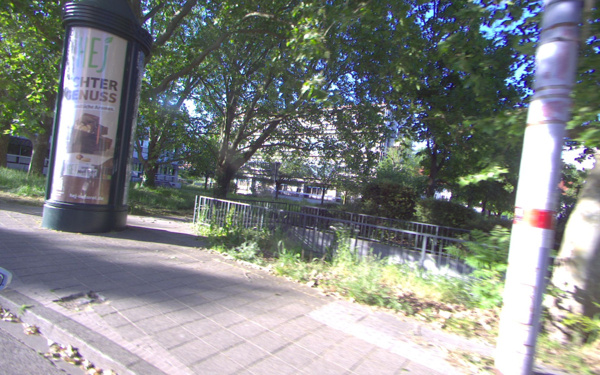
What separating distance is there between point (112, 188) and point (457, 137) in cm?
851

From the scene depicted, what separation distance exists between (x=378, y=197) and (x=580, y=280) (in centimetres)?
870

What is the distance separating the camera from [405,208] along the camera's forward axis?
38.2 ft

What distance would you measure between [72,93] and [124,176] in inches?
71.4

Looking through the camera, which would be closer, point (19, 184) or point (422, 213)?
point (422, 213)

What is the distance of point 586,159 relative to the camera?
8.93 metres

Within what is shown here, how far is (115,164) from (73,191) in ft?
2.99

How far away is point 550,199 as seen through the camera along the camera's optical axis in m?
2.55

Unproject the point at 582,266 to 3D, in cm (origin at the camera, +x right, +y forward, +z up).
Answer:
(305, 336, -74)

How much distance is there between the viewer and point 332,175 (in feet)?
106

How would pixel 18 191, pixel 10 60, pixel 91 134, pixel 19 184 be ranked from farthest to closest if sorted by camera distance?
pixel 19 184, pixel 18 191, pixel 10 60, pixel 91 134

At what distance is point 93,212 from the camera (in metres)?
6.31

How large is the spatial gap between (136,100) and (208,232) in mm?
3496

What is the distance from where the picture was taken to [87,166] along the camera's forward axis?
6246mm

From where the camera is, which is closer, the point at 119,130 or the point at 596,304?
the point at 596,304

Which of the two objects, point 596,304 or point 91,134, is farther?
point 91,134

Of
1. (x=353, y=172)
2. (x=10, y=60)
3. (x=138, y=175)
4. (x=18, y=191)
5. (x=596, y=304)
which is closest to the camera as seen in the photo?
(x=596, y=304)

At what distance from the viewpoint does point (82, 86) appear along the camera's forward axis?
6.17 metres

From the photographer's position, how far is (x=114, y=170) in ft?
21.5

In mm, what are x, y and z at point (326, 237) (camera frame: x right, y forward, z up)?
(947, 11855, -1532)

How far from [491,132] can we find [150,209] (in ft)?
38.1

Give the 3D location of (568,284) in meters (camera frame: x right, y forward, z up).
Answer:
(2.90, 3.34, -0.92)

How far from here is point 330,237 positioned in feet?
38.5
